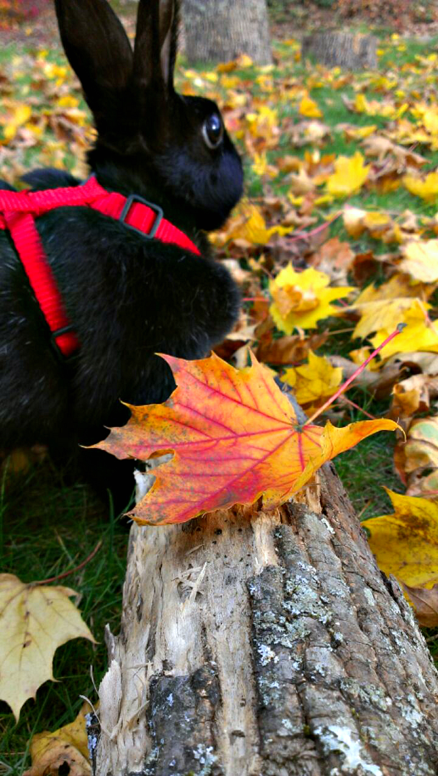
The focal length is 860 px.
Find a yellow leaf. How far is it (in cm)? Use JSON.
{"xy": [303, 299], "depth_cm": 61.4}
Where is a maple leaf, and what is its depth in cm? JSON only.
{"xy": [226, 442], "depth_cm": 40.1}
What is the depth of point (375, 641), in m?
0.347
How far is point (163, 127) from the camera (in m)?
0.525
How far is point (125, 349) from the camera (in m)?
0.490
